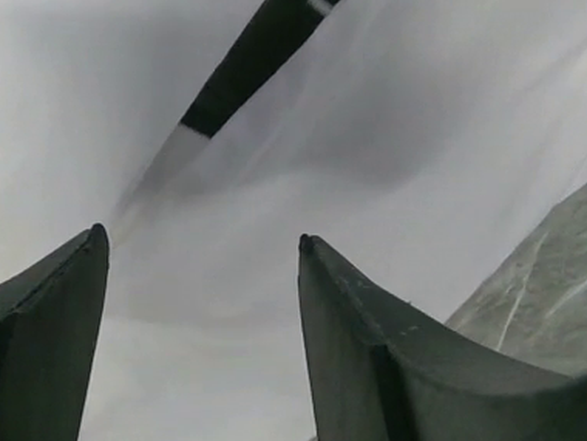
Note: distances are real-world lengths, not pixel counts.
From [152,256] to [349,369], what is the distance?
113 mm

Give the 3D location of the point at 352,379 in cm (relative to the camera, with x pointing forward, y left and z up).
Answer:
(8.8, -0.8, -2.2)

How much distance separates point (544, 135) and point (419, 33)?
0.061 m

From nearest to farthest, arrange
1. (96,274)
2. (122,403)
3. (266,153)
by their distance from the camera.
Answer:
(96,274), (266,153), (122,403)

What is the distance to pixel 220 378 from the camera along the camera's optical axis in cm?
23.6

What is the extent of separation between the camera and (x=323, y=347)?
0.367 feet

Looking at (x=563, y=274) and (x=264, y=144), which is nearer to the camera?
(x=264, y=144)

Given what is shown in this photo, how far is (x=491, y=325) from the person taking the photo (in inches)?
10.14

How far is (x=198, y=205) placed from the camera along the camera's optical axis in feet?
0.598

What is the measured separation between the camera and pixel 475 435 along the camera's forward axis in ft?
0.167

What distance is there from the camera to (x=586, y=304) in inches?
10.42

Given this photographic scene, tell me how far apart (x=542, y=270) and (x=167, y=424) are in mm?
159

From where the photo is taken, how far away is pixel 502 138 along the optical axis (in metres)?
0.193

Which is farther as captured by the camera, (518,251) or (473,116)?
(518,251)

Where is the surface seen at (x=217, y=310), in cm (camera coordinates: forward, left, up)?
(21.1, 2.7, -3.1)

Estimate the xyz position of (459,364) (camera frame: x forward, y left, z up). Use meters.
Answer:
(0.076, -0.020, -0.017)

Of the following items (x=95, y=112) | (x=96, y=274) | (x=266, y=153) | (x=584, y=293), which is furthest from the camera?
(x=584, y=293)

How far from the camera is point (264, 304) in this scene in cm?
21.5

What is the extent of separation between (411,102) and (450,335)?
100mm

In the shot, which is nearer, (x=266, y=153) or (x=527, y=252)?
(x=266, y=153)

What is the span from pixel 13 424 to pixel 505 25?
0.155 meters

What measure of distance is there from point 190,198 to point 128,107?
0.117 feet

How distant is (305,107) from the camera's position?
168 mm
